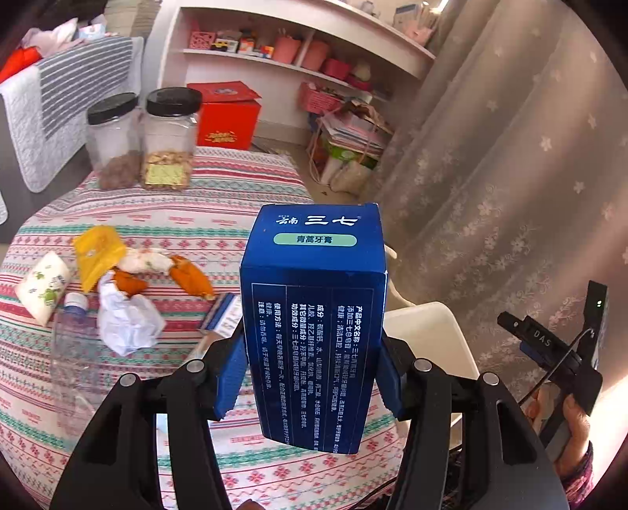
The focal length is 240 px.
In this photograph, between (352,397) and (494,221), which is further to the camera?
(494,221)

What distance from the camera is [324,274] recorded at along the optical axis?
0.281 ft

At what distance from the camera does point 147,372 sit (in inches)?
7.71

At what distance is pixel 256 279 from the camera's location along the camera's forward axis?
3.59 inches

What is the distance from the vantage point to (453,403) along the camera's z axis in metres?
0.06

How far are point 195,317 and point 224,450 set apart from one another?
157mm

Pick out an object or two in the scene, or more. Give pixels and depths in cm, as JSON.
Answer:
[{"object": "desk", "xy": [235, 188], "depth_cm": 42.4}]

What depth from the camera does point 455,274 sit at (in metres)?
0.61

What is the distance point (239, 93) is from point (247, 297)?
95.0cm

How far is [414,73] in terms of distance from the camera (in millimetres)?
642

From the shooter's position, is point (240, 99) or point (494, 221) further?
point (240, 99)

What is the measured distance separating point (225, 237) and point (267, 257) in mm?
283

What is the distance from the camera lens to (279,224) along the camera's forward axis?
0.11 meters

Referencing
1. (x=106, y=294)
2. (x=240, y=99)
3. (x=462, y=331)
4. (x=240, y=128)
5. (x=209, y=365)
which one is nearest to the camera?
(x=209, y=365)

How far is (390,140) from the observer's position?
811mm

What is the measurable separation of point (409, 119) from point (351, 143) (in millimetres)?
261

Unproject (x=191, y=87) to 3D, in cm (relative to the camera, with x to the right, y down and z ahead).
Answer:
(-48.3, -70.5, 71.2)

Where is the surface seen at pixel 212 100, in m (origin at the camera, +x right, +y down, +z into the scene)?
(-0.335, -0.554, 0.656)
